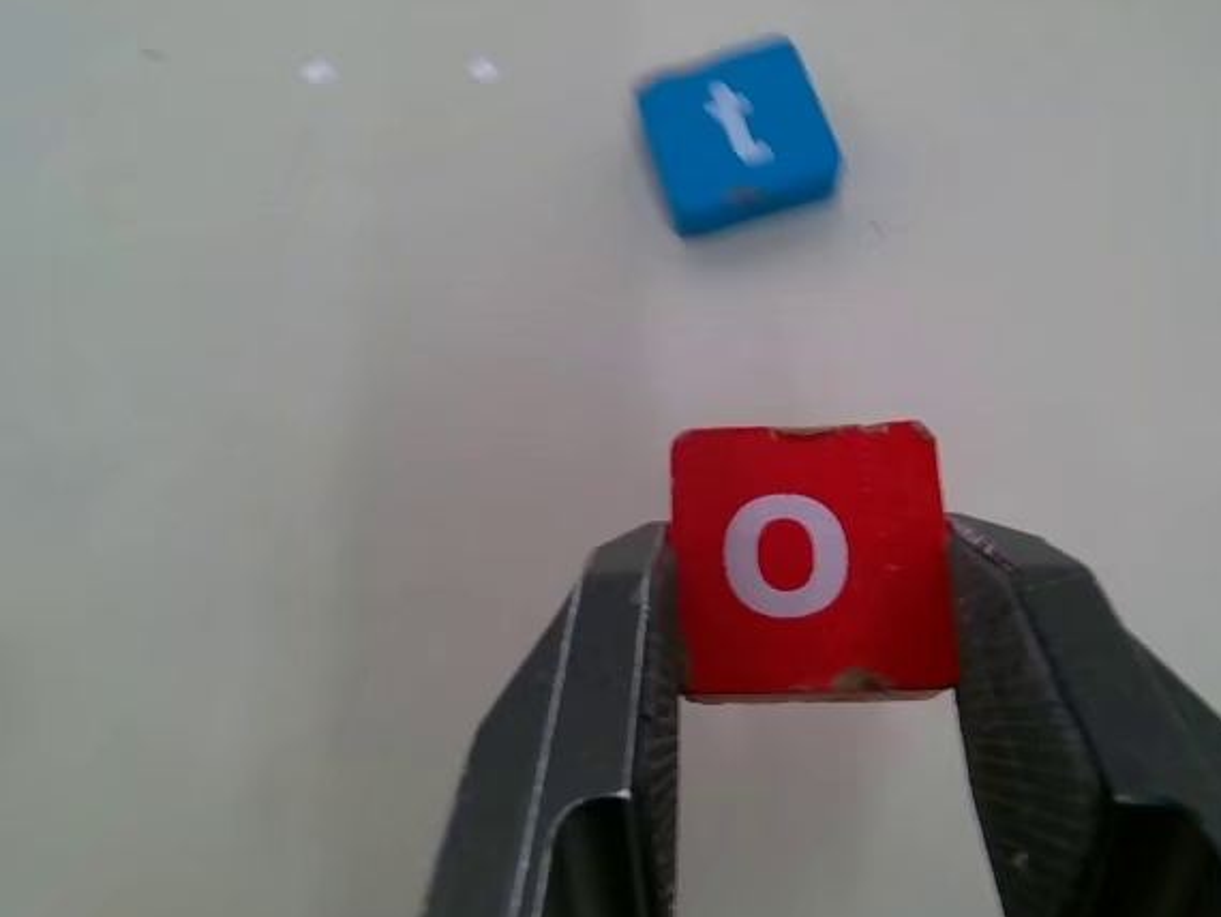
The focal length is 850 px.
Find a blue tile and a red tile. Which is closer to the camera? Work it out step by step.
Blue tile: at (737, 131), depth ≈ 15.4 cm
Red tile: at (808, 555), depth ≈ 9.5 cm
Comparison: 9.5 < 15.4
Closer: red tile
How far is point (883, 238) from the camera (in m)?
0.152
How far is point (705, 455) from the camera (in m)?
0.100
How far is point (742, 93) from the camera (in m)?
0.157
